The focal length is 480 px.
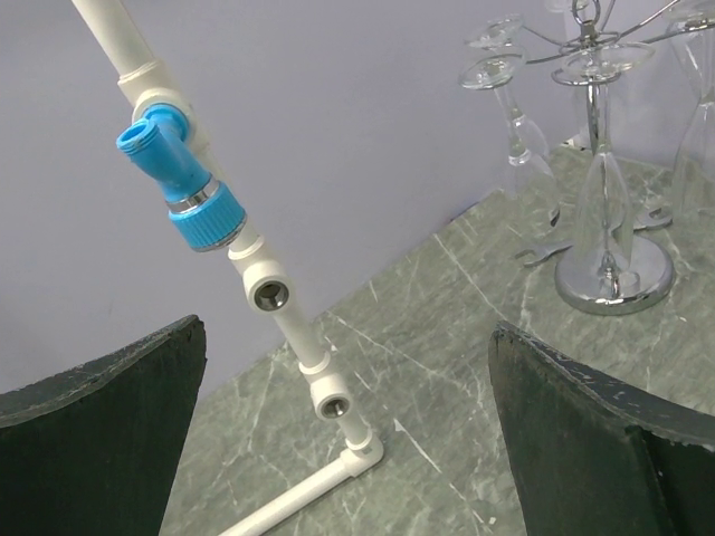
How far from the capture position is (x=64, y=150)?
1.936ft

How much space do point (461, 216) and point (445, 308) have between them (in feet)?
0.782

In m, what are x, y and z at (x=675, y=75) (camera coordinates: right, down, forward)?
(0.488, -0.295, 0.724)

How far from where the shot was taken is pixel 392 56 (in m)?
0.735

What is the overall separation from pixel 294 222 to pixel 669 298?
53.1 cm

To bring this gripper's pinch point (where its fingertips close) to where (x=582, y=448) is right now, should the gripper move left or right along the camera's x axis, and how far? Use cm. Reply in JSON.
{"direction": "right", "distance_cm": 4.3}

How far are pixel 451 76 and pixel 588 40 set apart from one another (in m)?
0.353

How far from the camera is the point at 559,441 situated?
9.4cm

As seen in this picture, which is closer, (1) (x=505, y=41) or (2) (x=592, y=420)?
(2) (x=592, y=420)

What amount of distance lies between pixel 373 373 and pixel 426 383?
0.277 feet

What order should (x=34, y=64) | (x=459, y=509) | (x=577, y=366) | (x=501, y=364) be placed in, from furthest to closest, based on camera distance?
1. (x=34, y=64)
2. (x=459, y=509)
3. (x=501, y=364)
4. (x=577, y=366)

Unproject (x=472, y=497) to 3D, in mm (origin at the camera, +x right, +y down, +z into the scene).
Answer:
(122, 244, 506)

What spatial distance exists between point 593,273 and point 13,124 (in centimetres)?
74.2

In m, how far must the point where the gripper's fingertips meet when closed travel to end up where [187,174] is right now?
0.149

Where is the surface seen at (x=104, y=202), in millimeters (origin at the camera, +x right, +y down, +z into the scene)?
(-330, -85, 634)

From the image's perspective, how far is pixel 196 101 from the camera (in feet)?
2.085

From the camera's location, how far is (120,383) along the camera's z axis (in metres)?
0.098

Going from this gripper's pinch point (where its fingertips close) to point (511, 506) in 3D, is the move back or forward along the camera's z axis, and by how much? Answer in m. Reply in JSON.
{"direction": "forward", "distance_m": 0.334}

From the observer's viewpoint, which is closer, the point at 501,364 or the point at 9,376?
the point at 501,364

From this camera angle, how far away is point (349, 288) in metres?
0.858

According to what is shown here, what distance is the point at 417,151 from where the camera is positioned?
82.1cm

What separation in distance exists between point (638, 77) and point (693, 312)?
0.427 meters

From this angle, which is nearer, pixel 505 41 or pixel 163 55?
pixel 505 41

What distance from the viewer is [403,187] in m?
0.836

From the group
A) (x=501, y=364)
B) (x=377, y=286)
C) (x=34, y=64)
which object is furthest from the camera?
(x=377, y=286)

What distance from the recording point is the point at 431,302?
2.478ft

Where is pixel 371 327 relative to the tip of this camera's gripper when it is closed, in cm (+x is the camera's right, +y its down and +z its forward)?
(2.6, 7.7, 62.0)
